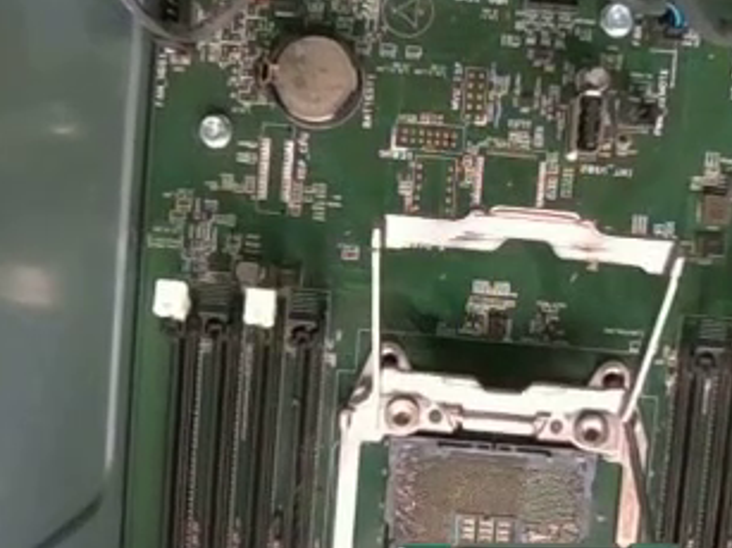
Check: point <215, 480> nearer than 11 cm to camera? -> no
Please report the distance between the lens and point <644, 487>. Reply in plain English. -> Roughly 22.7 cm.
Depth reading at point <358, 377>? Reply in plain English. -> Its depth is about 23.7 cm.
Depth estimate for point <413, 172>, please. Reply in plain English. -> Point <413, 172> sits about 23.3 cm away.
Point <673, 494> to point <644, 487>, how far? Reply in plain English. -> Roughly 0.7 cm.
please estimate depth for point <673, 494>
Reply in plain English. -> About 22.7 cm.
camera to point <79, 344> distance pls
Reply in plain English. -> Roughly 21.7 cm.
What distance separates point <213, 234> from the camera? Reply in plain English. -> Depth: 23.9 cm.
